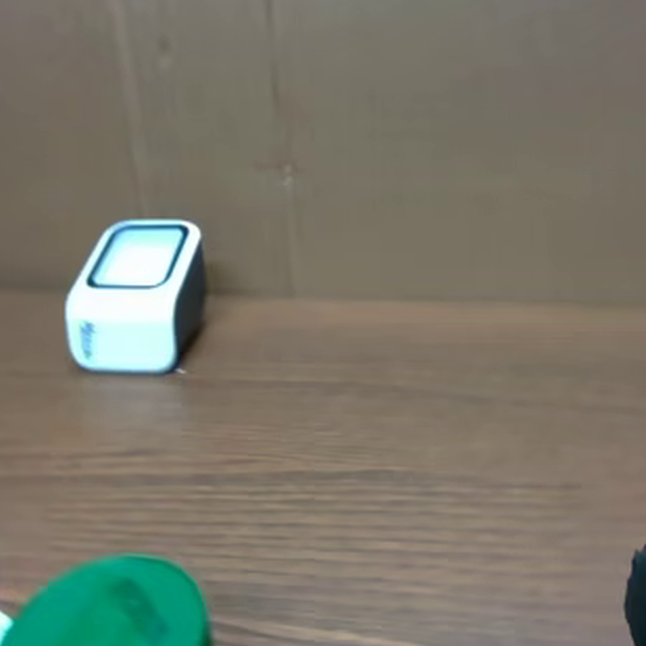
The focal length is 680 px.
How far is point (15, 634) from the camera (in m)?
0.212
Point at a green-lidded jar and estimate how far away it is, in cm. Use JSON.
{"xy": [109, 640], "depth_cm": 20.9}
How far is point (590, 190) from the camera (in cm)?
55.5
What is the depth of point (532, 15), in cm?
51.0
